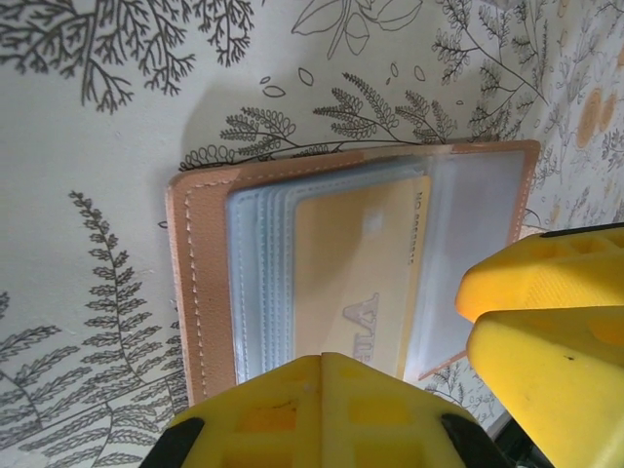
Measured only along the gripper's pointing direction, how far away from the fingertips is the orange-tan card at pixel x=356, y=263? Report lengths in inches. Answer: about 1.1 inches
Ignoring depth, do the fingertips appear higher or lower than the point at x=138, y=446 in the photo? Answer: higher
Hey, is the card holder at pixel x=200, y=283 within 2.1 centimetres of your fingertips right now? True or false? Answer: false
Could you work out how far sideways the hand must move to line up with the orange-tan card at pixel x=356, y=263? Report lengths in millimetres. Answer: right by 10 millimetres
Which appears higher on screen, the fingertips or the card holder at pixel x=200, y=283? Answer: the card holder at pixel x=200, y=283
